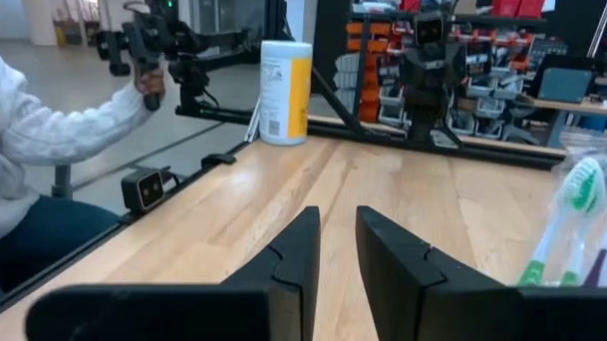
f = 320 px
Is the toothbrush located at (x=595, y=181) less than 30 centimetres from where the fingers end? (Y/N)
Y
